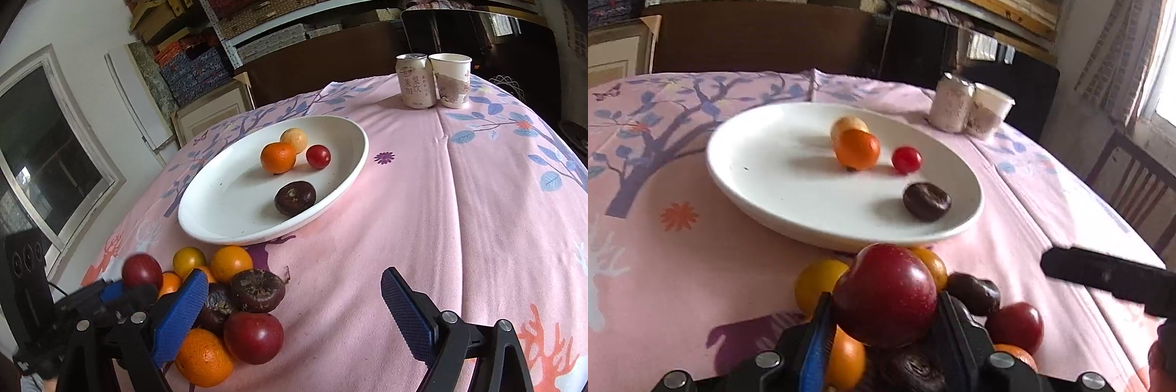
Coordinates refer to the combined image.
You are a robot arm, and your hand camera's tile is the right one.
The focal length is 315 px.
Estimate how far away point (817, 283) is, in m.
0.16
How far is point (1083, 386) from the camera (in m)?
0.06
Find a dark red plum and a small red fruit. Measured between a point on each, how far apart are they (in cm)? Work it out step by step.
Dark red plum: pixel (885, 296), depth ≈ 9.8 cm
Small red fruit: pixel (906, 158), depth ≈ 31.5 cm
Difference in the image plane ≈ 9.2 cm
Depth difference = 31.5 − 9.8 = 21.7 cm
Distance = √(difference in the image plane² + depth difference²) = √(9.2² + 21.7²) = 23.6 cm
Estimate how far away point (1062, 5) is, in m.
1.20
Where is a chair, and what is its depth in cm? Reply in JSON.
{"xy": [1138, 188], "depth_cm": 71.4}
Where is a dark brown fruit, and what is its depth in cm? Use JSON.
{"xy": [927, 201], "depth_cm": 25.7}
